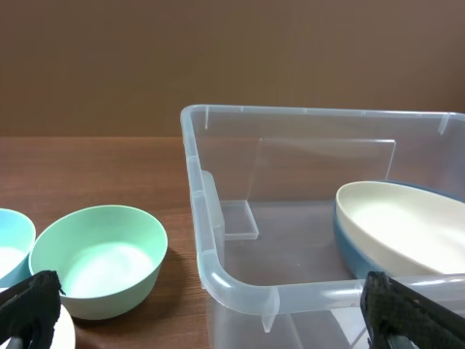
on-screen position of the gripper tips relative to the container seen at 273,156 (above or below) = below
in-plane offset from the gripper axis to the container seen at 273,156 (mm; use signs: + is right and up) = 77, -83
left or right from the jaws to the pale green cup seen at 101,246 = left
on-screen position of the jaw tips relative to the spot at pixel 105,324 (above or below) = above
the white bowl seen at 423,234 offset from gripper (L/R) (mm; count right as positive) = 242
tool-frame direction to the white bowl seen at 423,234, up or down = down
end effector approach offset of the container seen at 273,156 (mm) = 300
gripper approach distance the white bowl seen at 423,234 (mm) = 222
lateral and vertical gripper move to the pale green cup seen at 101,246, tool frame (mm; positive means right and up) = -121, -146
